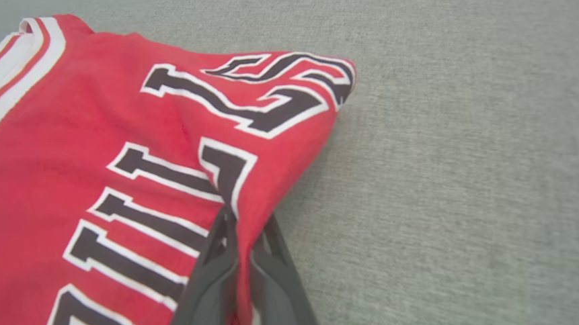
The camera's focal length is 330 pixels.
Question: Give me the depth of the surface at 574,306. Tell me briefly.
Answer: Close to 4.1 inches.

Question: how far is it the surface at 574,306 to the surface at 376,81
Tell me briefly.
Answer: Around 4.4 inches.

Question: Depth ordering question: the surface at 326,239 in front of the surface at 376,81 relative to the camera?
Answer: yes

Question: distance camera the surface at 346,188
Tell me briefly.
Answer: 5.2 inches or so.

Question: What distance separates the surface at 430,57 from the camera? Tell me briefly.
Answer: 7.0 inches, roughly.

